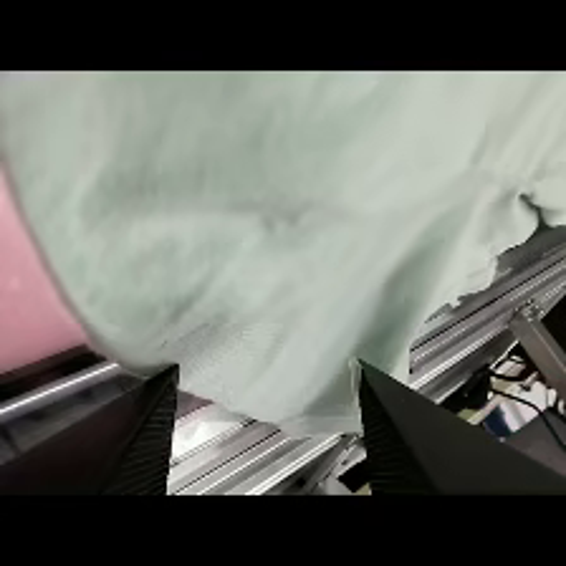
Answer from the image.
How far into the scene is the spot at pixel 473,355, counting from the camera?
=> 0.577 metres.
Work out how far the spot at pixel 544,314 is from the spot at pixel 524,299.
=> 0.111 metres.
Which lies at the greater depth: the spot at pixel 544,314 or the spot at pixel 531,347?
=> The spot at pixel 544,314.
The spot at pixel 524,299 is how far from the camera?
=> 0.511 metres.
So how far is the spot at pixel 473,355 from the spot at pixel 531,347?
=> 0.101 metres.
